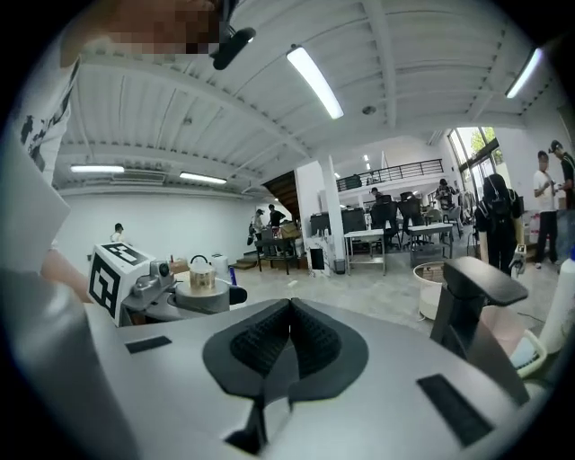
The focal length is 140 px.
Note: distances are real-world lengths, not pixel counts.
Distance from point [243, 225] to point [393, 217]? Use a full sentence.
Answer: Measured in 3D, the distance from point [393, 217] to point [243, 225] is 5.28 meters.
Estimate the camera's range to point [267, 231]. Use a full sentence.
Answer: The z-distance from the camera to point [267, 231] is 4.31 meters.
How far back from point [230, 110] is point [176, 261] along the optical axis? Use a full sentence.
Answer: From the viewpoint, point [176, 261] is farther than point [230, 110] by approximately 1.59 meters.
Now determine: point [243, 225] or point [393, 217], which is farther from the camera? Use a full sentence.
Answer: Out of point [243, 225] and point [393, 217], the one further from the camera is point [243, 225].
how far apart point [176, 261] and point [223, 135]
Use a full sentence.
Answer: Taking depth into account, point [176, 261] and point [223, 135] are 3.43 meters apart.
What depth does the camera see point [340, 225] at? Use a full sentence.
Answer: The distance between the camera and point [340, 225] comes out to 2.96 meters.
